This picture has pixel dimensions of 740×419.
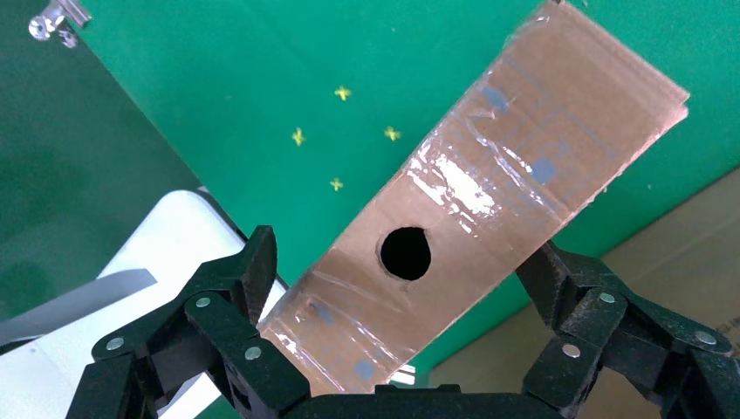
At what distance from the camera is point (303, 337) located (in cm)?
14.6

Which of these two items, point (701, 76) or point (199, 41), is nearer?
point (701, 76)

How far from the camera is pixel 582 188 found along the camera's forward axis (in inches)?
4.63

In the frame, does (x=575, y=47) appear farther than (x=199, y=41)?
No

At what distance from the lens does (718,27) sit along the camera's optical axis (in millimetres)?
292

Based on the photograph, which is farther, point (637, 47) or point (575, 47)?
point (637, 47)

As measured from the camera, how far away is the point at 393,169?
0.388m

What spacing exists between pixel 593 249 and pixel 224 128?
404 mm

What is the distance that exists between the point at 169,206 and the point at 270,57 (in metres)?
0.588

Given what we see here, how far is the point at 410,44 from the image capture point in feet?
1.164

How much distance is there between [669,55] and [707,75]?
0.032 metres

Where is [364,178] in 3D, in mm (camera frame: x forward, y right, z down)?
(397, -9, -37)

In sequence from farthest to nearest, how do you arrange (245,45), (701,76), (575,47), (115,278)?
(115,278) → (245,45) → (701,76) → (575,47)

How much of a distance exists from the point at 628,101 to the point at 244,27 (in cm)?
38.8

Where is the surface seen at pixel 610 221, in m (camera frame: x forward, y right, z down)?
(0.344, 0.217, 0.007)

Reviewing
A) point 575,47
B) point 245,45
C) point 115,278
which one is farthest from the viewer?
point 115,278

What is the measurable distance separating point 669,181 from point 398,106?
247 millimetres

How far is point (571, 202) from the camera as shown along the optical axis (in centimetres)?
11.7

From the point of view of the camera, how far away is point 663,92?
0.115 m

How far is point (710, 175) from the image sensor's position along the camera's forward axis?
0.315 meters

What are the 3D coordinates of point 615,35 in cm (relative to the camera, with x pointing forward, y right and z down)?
(31.0, 20.0, -14.7)

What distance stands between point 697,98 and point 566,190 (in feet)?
0.953

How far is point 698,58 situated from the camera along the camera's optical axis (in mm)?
299
